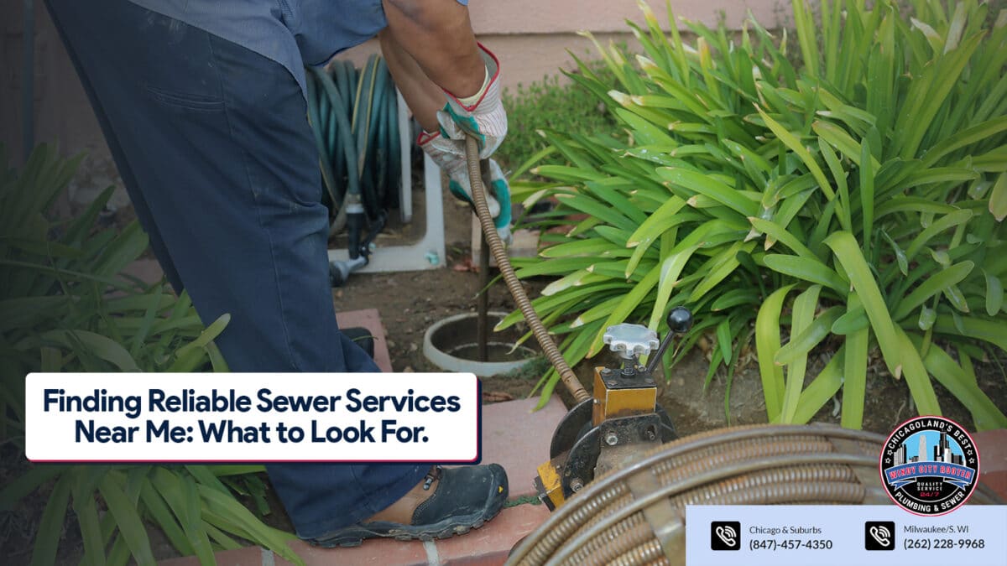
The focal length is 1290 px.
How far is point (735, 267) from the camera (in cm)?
206.8
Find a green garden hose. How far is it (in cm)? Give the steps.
Location: (356, 142)
Edge pixels: (347, 61), (357, 253)
Size in pixels = sqrt((357 - 347)**2 + (253 - 61)**2) = 192 px
Actual size ~ 40.2 cm
Distance from the camera = focal length * actual size / size in pixels = 1290 * 40.2 / 192 = 270.1 cm
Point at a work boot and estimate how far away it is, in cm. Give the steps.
Location: (432, 506)
Edge pixels: (311, 542), (504, 482)
Size in pixels = sqrt((504 - 311)**2 + (542 - 482)**2) = 202 px
Actual size ~ 28.7 cm
Distance from the camera = focal length * actual size / size in pixels = 1290 * 28.7 / 202 = 183.3 cm
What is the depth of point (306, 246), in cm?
168.4
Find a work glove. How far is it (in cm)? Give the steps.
Location: (477, 111)
Edge pixels: (463, 147), (493, 54)
Size in pixels = sqrt((493 - 463)**2 + (147 - 54)**2) = 98 px
Actual size ~ 14.3 cm
Distance from the camera = focal length * actual size / size in pixels = 1290 * 14.3 / 98 = 188.2 cm
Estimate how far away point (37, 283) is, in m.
1.923
